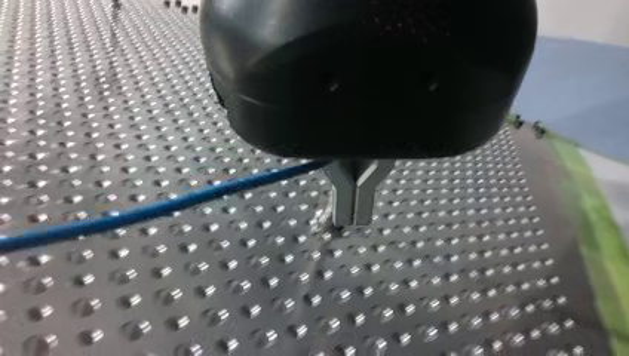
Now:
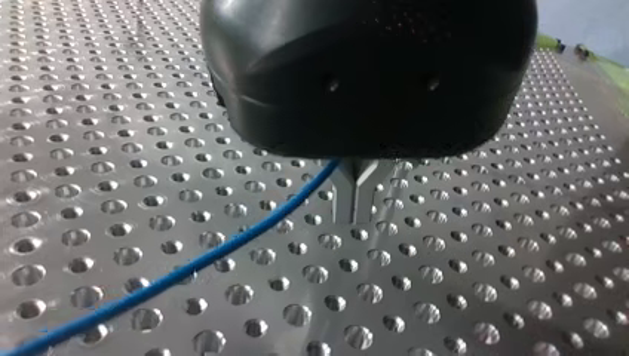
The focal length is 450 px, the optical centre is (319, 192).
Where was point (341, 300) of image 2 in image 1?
out of view
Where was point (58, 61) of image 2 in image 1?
[19, 95]
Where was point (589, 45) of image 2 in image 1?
[548, 121]
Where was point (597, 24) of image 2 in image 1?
[557, 103]
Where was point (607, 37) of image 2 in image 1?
[566, 116]
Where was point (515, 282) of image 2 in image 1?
out of view
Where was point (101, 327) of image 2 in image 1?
out of view
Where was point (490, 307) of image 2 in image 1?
out of view
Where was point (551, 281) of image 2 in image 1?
out of view
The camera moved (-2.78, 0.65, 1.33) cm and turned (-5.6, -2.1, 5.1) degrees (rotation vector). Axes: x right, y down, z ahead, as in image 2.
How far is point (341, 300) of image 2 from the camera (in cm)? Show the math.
Match in image 1: out of view, so can't triangulate
Depth ≈ 15.0 cm
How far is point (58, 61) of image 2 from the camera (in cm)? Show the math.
Match in image 1: (19, 95)
Lens distortion: small
Without the rotation = (19, 95) rotated by (5.6, 2.1, -5.1) degrees = (26, 77)
Shift in x = 26 − 58 = -32 px
Pixels from centre = 26 − 319 = -293 px
Depth = (focal length × move right − pixels from centre × move ahead) ÷ shift = (450 × (-2.78) − (-293) × 1.33) ÷ (-32) = (-1251 − (-389.69)) ÷ (-32) = -861.31 ÷ (-32) = 26.9 cm
